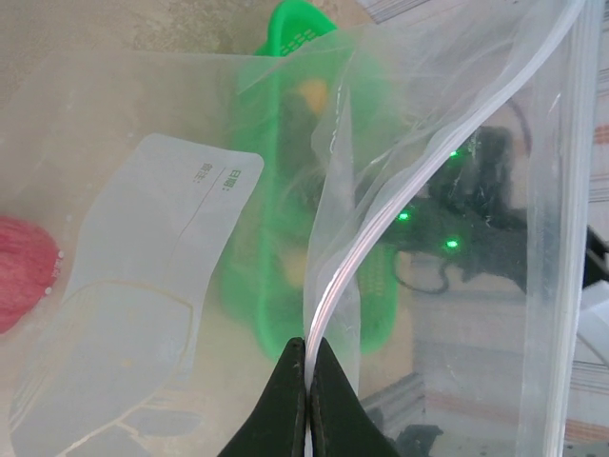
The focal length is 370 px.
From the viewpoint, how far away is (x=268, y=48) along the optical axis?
346mm

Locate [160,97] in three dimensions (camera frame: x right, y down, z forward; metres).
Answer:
(-0.136, -0.125, 0.358)

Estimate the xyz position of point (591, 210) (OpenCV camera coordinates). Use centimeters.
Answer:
(52.6, -2.8, 66.4)

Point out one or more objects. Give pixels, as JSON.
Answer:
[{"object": "pale printed label", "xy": [163, 248]}, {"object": "zipper", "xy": [397, 202]}]

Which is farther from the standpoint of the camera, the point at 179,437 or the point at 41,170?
the point at 179,437

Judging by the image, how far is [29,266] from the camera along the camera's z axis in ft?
0.849

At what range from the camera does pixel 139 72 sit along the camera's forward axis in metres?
0.342

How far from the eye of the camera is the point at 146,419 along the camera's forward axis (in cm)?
34.0

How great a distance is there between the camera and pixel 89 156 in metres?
0.304

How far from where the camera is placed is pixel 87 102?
30.5cm

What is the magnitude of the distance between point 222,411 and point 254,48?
1.397 feet

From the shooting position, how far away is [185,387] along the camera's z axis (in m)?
0.364

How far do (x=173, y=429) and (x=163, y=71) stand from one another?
0.347m

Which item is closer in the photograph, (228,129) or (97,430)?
(97,430)

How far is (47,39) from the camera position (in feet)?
0.934

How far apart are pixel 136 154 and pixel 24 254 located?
0.125 meters

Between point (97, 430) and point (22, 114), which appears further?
point (97, 430)

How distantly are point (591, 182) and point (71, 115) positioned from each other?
0.804 meters
